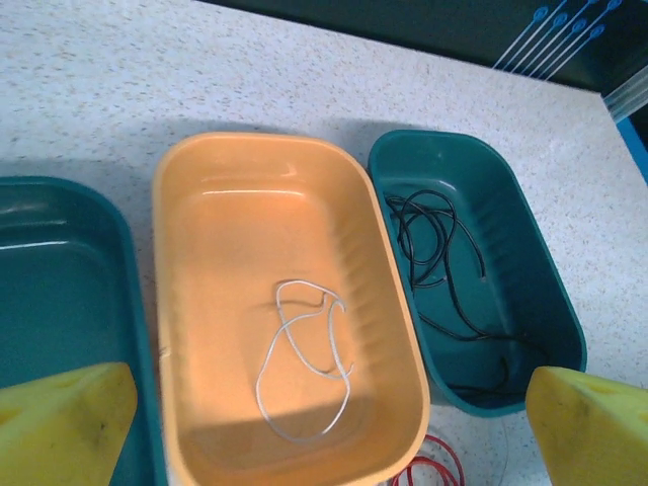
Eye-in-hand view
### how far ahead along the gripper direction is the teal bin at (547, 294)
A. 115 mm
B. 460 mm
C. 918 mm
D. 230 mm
D

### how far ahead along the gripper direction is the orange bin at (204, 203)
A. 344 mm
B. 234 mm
B

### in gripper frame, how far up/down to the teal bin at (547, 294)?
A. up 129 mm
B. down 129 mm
B

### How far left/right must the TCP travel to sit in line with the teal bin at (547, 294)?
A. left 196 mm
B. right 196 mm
B

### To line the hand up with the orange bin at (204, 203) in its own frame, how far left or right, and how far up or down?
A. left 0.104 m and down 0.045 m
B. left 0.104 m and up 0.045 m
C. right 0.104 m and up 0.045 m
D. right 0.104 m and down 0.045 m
A

